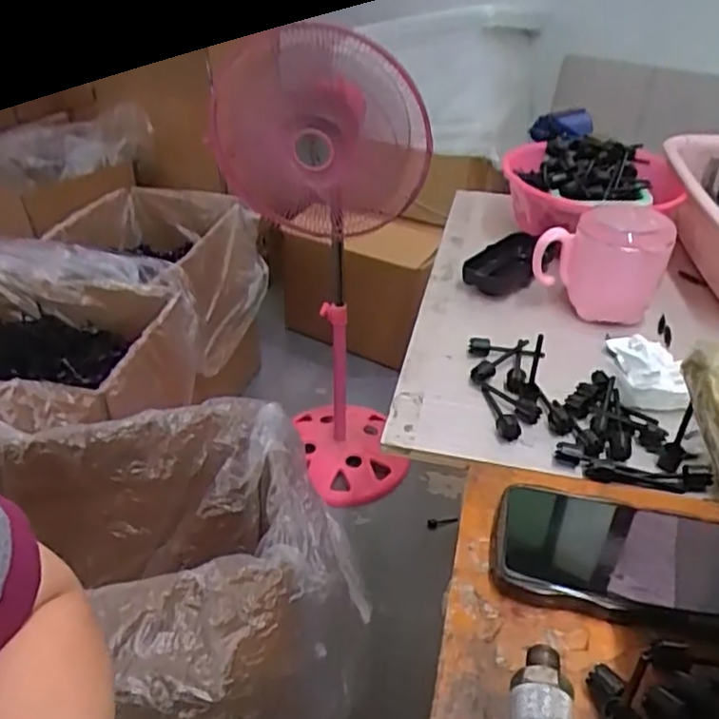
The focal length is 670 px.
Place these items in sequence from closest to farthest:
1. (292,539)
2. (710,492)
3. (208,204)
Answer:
(710,492)
(292,539)
(208,204)

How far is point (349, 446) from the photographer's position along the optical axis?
1462 millimetres

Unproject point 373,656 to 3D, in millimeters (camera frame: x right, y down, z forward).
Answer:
(22, 479, 1082)

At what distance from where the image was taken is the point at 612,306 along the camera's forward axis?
23.52 inches

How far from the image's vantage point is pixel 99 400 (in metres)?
0.943

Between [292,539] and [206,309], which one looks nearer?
[292,539]

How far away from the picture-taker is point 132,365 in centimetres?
103.5

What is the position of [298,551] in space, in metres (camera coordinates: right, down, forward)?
(-0.066, 0.205, 0.719)

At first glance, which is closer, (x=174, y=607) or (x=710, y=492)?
(x=710, y=492)

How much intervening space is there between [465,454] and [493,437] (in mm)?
27

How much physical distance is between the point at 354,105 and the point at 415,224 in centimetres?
66.7

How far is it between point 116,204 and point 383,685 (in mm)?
1233

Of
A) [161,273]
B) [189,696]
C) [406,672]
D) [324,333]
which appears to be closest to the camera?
[189,696]

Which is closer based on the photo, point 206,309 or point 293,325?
point 206,309

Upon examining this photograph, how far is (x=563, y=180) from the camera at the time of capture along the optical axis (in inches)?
27.38

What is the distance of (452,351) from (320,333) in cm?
128.8

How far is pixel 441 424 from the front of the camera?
1.656 feet

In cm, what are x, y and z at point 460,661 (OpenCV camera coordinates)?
(5.2, 15.4, 34.3)

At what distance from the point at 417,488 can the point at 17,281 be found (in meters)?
0.870

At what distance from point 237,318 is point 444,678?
124.3 cm

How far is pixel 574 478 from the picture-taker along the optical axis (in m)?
0.450

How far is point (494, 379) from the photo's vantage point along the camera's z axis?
53.7 centimetres

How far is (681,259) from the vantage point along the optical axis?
25.75 inches
